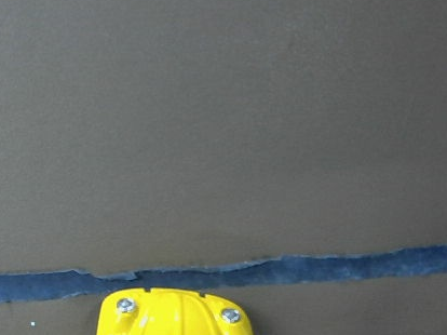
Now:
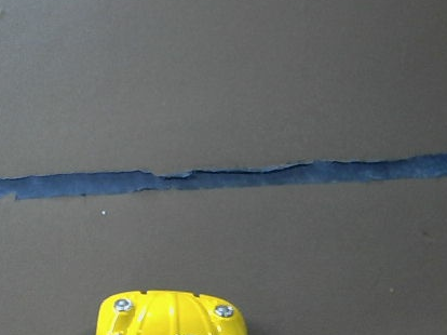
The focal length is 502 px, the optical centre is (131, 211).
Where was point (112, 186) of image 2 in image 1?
[43, 290]
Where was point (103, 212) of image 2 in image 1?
[32, 323]
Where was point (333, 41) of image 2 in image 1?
[321, 94]
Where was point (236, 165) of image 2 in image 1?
[191, 263]
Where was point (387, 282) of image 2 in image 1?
out of view
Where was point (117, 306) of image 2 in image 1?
moved
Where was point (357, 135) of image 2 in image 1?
[338, 223]
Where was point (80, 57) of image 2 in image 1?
out of view
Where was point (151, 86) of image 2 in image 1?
[89, 159]
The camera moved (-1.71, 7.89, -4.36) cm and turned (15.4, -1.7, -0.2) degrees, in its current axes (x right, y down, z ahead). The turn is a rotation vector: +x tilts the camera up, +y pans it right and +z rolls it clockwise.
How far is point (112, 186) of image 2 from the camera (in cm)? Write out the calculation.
Same point in image 1: (43, 290)
Lens distortion: small
With the camera's turn undone = (43, 290) rotated by (-15.4, 1.7, 0.2) degrees = (51, 437)
Shift in y = 437 − 186 = 251 px
Pixels from centre = 437 − 211 = 226 px
Depth = (focal length × move down − pixels from centre × move ahead) ÷ shift = (502 × 7.89 − 226 × (-4.36)) ÷ 251 = (3960.78 − (-985.36)) ÷ 251 = 4946.14 ÷ 251 = 19.7 cm
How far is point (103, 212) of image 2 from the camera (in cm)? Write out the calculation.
Same point in image 1: (32, 323)
Lens distortion: small
With the camera's turn undone = (32, 323) rotated by (-15.4, 1.7, 0.2) degrees = (37, 476)
Shift in y = 476 − 212 = 264 px
Pixels from centre = 476 − 211 = 265 px
Depth = (focal length × move down − pixels from centre × move ahead) ÷ shift = (502 × 7.89 − 265 × (-4.36)) ÷ 264 = (3960.78 − (-1155.4)) ÷ 264 = 5116.18 ÷ 264 = 19.4 cm
